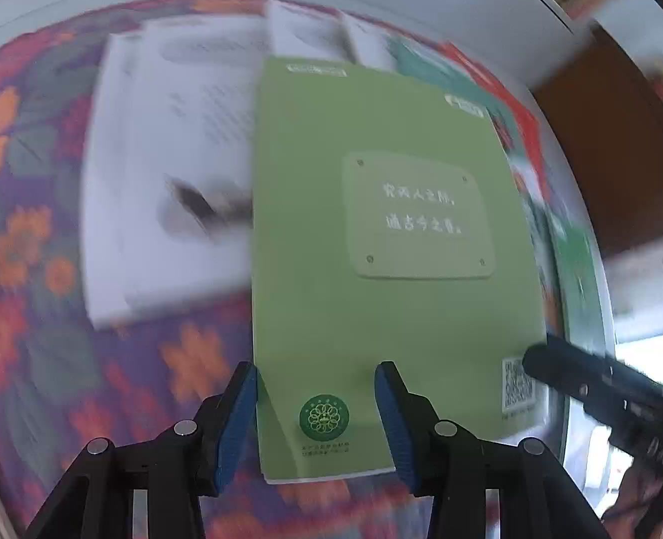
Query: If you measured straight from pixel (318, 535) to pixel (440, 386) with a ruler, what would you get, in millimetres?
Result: 93 millimetres.
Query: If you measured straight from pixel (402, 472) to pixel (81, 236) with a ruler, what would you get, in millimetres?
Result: 156 millimetres.
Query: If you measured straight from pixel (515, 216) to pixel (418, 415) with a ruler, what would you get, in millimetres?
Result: 144 millimetres.
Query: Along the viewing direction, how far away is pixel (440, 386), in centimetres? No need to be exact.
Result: 13 centimetres.
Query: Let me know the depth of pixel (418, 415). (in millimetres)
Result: 80 millimetres.
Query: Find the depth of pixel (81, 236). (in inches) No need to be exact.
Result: 4 inches.
